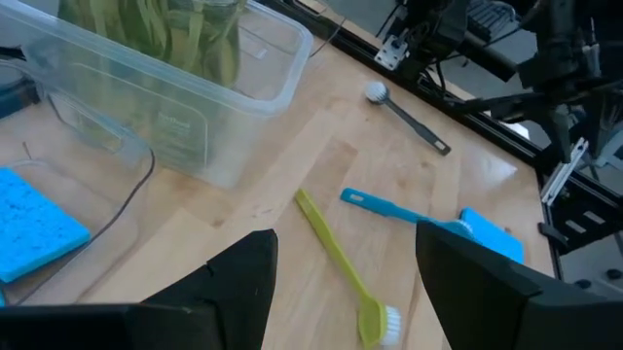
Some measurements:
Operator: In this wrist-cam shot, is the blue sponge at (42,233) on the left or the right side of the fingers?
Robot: left
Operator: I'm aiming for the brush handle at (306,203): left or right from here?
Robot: left
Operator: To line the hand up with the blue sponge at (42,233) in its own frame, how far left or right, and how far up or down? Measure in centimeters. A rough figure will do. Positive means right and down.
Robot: (-23, 7)
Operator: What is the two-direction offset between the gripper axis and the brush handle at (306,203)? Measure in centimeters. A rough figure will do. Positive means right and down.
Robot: (-2, 11)
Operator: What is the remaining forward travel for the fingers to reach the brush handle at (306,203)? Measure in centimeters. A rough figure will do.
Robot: 26
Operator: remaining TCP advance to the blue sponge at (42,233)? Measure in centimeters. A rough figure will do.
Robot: 13
